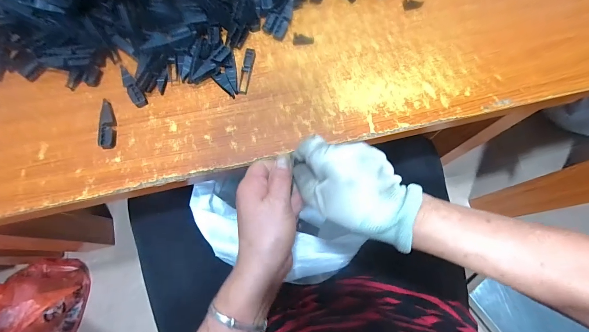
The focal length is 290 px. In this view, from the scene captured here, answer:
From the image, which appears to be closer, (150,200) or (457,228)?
(457,228)

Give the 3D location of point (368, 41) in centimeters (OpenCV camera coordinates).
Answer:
(10.9, -18.5, 43.7)

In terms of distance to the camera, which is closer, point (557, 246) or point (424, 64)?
point (557, 246)

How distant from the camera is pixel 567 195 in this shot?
633 mm

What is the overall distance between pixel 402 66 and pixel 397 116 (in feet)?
0.271

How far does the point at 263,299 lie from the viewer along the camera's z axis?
0.262 m

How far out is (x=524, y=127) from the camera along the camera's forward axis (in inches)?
39.62

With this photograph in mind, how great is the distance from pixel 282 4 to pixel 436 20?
24.1 cm

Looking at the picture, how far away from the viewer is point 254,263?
25.3 centimetres

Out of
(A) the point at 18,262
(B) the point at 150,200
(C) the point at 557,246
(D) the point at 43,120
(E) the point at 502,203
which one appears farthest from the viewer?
(A) the point at 18,262

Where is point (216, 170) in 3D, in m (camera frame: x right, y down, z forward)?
(-0.098, 0.006, 0.371)

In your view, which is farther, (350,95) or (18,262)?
(18,262)

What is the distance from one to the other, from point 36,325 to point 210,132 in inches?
30.60

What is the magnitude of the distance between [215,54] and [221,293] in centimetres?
30.1

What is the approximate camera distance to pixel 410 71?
425 millimetres

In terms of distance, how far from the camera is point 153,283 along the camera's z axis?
44.7cm

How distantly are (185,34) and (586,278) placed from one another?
1.575 feet

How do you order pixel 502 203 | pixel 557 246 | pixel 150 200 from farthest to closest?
pixel 502 203
pixel 150 200
pixel 557 246

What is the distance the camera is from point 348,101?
0.405 metres

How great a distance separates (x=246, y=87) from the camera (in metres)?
0.406

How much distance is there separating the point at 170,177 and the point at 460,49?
17.64 inches

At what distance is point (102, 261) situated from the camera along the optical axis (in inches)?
34.41

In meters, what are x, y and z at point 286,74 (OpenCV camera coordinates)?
(-0.011, -0.129, 0.415)
